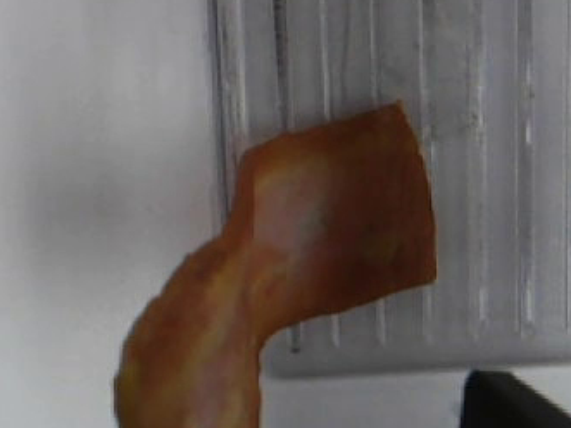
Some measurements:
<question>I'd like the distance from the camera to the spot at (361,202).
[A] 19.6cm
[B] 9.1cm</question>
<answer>[A]</answer>
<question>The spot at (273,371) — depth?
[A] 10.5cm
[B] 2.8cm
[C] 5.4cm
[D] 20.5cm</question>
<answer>[D]</answer>
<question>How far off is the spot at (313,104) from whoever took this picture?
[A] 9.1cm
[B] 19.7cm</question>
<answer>[B]</answer>
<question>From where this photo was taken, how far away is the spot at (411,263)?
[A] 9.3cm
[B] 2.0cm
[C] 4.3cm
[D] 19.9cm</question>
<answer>[D]</answer>
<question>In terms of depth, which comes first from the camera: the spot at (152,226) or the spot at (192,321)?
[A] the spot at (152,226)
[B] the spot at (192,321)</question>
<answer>[B]</answer>
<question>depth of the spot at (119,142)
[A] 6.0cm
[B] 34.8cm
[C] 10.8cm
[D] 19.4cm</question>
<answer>[D]</answer>
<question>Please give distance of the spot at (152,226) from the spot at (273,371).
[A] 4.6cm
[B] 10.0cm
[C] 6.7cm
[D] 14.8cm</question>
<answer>[A]</answer>
